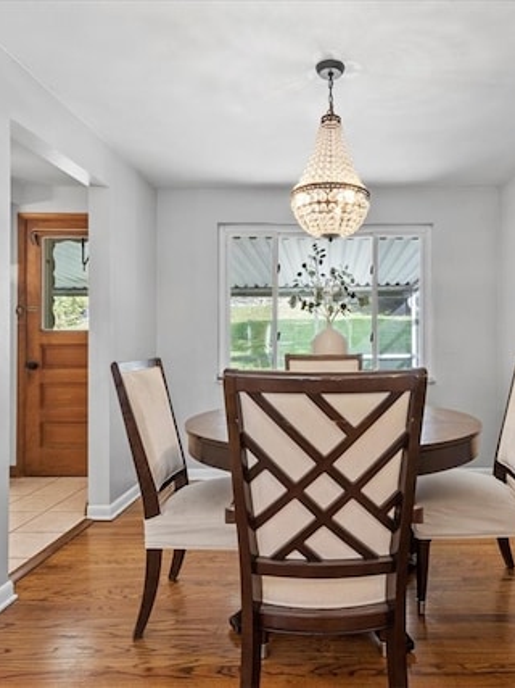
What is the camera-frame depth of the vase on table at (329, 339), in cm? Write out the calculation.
Edge pixels: (311, 344), (347, 344)
Actual span parallel to the image plane ≈ 22.3 cm
Span in the image = 347 − 311 = 36 px
Focal length ≈ 530 px
Distance = focal length × actual span ÷ span in the image = 530 × 22.3 ÷ 36 = 328.3 cm
